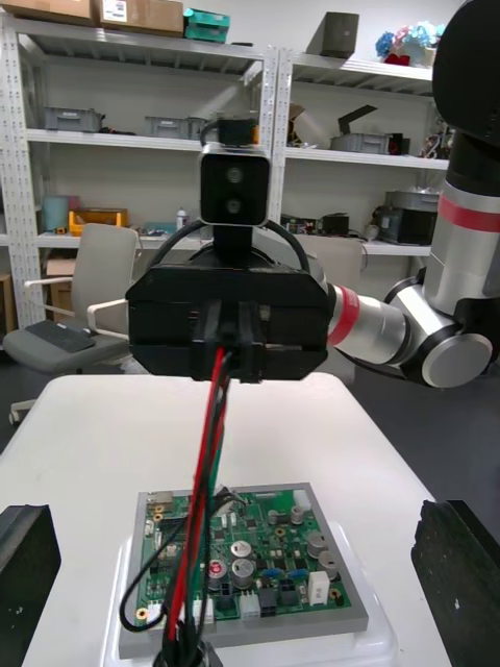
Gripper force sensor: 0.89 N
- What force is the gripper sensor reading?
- 0.89 N
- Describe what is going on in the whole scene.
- A robot arm with a black gripper and a camera mounted on top is holding a bundle of red, black and green wires above a green circuit board. The board sits in a grey frame on a white table. Behind it are office chairs and metal shelves with boxes and bins.
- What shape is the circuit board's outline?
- It is roughly rectangular.
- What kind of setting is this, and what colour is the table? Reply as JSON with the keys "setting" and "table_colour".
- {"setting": "workshop or lab", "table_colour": "white"}
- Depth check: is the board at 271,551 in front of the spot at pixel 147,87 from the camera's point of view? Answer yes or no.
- Yes.
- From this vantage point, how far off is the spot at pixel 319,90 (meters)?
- 2.70 meters.
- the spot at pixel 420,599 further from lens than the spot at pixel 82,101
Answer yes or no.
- No.
